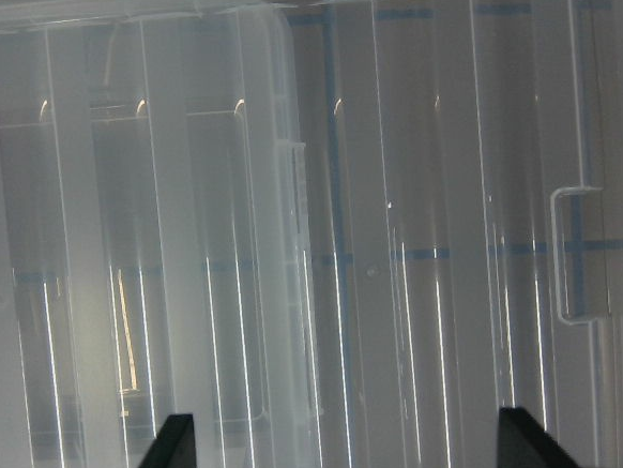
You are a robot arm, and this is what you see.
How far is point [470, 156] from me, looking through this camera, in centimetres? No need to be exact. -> approx. 50cm
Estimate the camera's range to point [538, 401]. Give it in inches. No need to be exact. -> approx. 20in
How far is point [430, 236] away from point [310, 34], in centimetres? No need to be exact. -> approx. 23cm
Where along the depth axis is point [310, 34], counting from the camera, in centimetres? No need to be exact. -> approx. 49cm
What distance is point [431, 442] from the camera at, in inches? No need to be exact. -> approx. 20in
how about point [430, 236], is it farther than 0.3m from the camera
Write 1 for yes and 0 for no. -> 1
